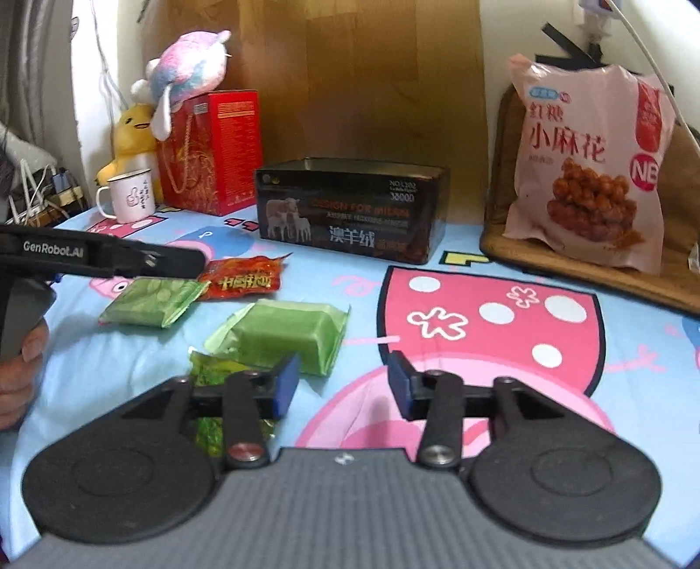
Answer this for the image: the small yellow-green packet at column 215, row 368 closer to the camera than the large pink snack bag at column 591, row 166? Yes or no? yes
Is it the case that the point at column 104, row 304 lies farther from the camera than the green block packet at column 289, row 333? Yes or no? yes
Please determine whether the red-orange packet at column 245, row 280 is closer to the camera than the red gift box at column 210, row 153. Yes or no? yes
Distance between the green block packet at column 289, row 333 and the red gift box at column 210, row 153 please The distance separating the green block packet at column 289, row 333 and the red gift box at column 210, row 153 is roughly 395 mm.
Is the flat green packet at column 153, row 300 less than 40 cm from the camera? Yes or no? yes
